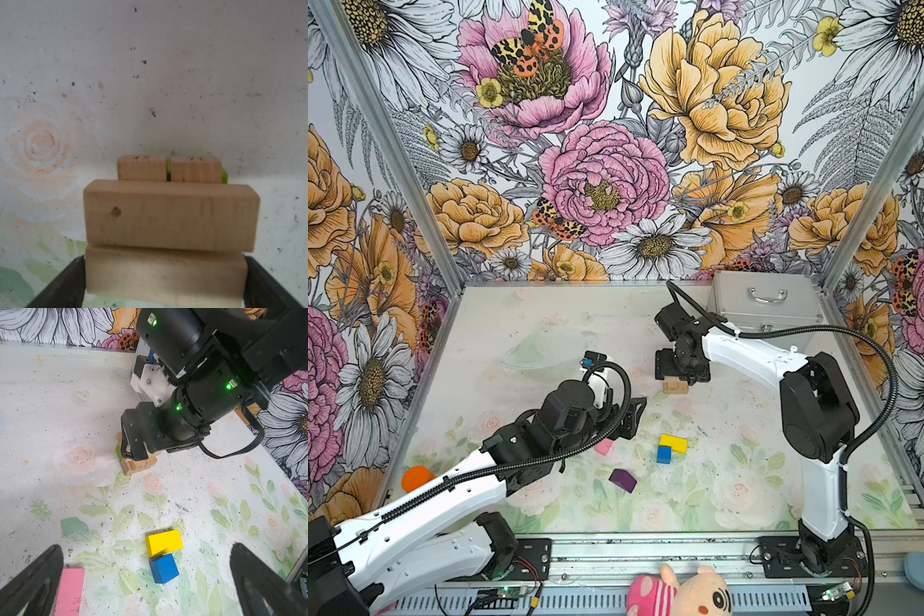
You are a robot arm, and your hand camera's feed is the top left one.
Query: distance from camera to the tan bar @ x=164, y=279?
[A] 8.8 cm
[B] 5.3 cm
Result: A
